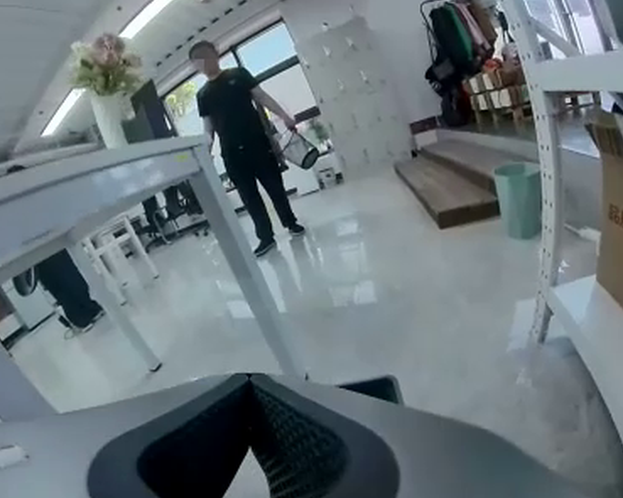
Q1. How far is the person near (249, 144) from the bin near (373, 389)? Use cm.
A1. roughly 185.3 cm

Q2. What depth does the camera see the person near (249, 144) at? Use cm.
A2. Maybe 182.8 cm.

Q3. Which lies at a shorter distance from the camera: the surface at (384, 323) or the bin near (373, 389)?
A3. The bin near (373, 389) is nearer.

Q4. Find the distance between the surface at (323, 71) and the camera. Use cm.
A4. About 274.9 cm.

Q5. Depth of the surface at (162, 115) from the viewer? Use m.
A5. About 0.432 m.

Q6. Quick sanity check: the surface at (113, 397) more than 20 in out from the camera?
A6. yes

